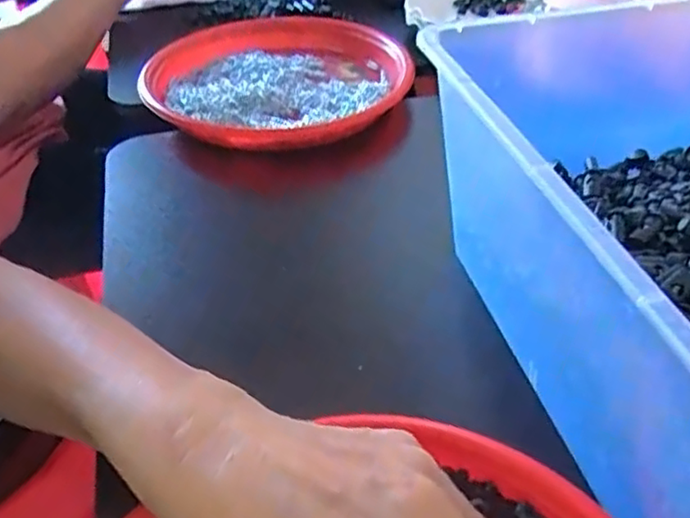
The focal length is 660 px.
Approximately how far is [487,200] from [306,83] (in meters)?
0.315

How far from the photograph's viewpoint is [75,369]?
0.269 metres

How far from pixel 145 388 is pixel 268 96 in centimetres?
39.5

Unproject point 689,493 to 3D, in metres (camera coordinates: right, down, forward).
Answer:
(0.117, 0.080, 0.222)

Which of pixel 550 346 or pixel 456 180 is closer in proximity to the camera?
pixel 550 346

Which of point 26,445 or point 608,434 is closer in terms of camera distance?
point 608,434

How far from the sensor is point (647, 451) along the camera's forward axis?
0.797 feet

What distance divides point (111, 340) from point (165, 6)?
613mm

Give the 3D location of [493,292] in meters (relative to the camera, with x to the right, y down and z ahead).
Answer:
(0.086, 0.019, 0.378)

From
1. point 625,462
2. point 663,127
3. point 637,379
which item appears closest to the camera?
point 637,379

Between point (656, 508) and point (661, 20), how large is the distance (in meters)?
0.356

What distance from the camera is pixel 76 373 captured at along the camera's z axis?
0.266m

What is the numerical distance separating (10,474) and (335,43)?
20.53 inches

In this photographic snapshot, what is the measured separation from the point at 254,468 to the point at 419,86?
0.580 m

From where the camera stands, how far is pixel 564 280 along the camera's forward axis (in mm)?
266

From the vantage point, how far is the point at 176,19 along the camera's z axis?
2.493 feet

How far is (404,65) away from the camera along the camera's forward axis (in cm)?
61.0

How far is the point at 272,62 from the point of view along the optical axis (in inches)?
25.34

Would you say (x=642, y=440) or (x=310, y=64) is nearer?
(x=642, y=440)

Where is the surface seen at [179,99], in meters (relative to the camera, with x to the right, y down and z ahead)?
(-0.146, -0.141, 0.583)

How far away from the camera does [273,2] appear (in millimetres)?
789

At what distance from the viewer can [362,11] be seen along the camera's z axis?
81.3cm

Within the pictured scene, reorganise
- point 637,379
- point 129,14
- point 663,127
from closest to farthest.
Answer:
point 637,379 < point 663,127 < point 129,14
